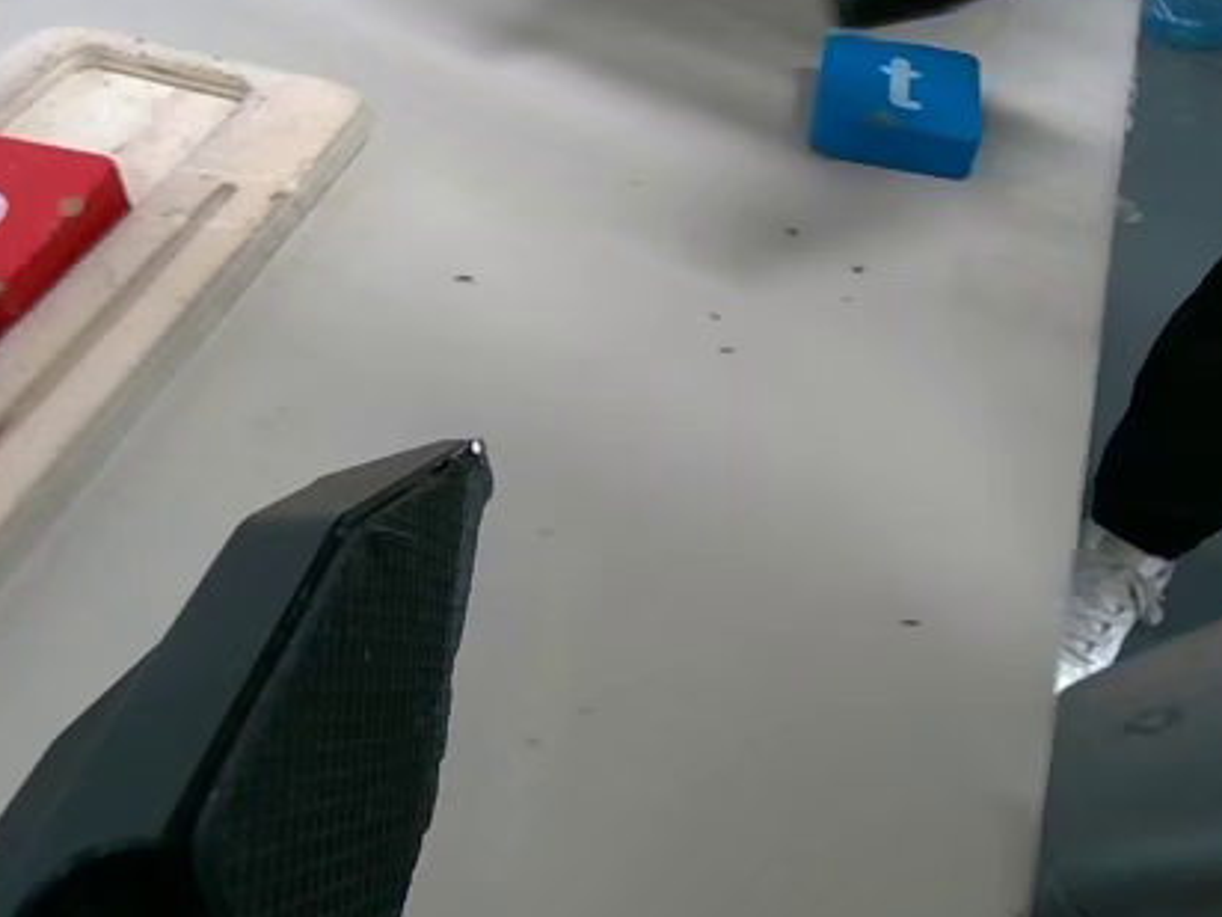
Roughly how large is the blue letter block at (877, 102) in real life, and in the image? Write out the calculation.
Actual size ≈ 3.0 cm
Opposite edges: (816, 92), (980, 119)
Size in pixels = sqrt((980 - 816)^2 + (119 - 92)^2) = 166 px
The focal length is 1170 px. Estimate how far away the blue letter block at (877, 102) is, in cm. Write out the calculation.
Distance = focal length * actual size / size in pixels = 1170 * 3.0 / 166 = 21.1 cm
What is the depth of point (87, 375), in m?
0.150
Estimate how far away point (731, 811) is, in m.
0.127
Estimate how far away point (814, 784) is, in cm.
13.2
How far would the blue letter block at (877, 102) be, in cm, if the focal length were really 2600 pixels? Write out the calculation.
Distance = focal length * actual size / size in pixels = 2600 * 3.0 / 166 = 47.0 cm
